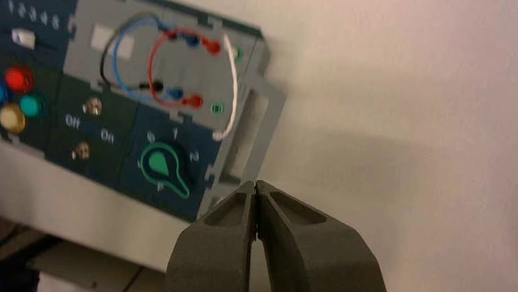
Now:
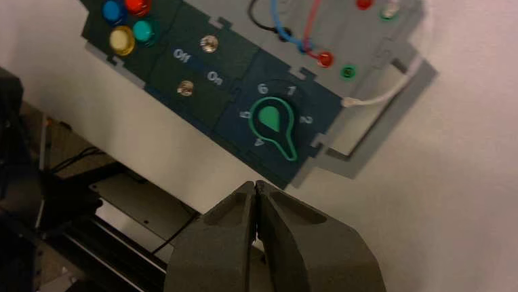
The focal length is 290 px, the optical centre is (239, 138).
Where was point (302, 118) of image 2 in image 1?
[191, 155]
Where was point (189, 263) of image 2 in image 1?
on the gripper
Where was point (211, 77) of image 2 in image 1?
[103, 136]
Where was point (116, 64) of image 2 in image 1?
[12, 141]
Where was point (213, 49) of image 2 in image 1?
[99, 110]
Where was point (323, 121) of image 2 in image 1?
[208, 154]
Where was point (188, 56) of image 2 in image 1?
[78, 121]
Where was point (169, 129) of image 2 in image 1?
[89, 189]
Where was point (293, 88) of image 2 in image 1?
[176, 131]
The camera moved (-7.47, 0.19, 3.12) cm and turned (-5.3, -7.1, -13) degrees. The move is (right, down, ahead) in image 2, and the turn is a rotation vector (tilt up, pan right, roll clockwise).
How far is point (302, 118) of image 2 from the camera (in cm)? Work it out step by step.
In image 1: (191, 155)
Lens distortion: small
Without the rotation = (191, 155) rotated by (5.3, 7.1, 13) degrees = (228, 121)
Parallax in x = 228 - 302 = -74 px
Pixels from centre = 228 - 239 = -11 px
Depth = (focal length * move right - pixels from centre * move ahead) / parallax = (290 * (-7.47) - (-11) * 3.12) / (-74) = (-2166.3 - (-34.32)) / (-74) = -2131.98 / (-74) = 28.8 cm
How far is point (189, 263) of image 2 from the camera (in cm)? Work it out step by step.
In image 1: it moves with the camera, so can't triangulate
Estimated depth ~ 7.1 cm
